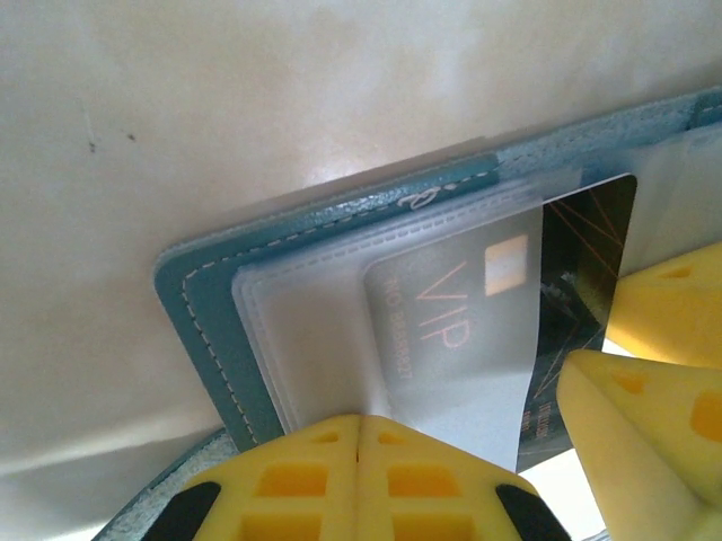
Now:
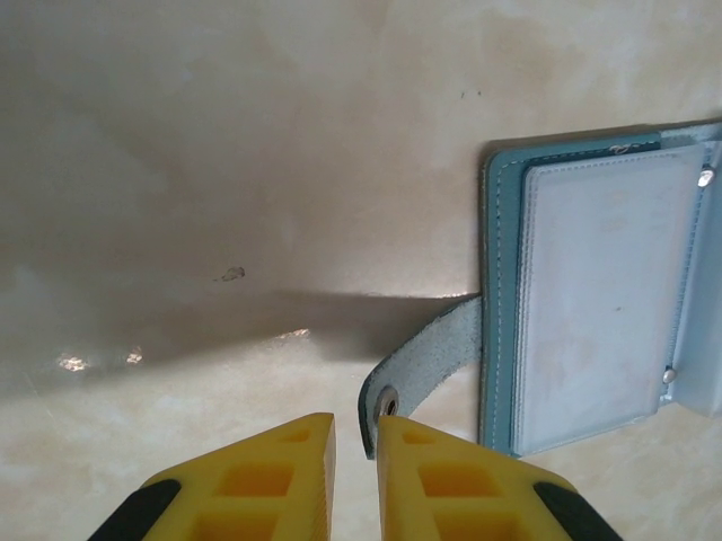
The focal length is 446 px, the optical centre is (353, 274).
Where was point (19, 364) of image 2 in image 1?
out of view
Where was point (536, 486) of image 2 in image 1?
on the gripper
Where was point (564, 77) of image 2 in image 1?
[319, 74]
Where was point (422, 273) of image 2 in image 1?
[136, 414]
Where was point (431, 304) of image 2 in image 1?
[171, 443]
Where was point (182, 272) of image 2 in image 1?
out of view
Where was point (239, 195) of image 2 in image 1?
out of view
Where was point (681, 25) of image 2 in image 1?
out of view
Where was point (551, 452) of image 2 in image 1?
hidden
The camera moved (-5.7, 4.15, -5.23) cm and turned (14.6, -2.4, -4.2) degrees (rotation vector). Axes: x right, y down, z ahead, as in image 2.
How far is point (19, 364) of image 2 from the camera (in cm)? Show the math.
Match in image 1: out of view, so can't triangulate
Depth ≈ 10.1 cm
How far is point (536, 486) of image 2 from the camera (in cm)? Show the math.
Match in image 1: it moves with the camera, so can't triangulate
Depth ≈ 6.4 cm
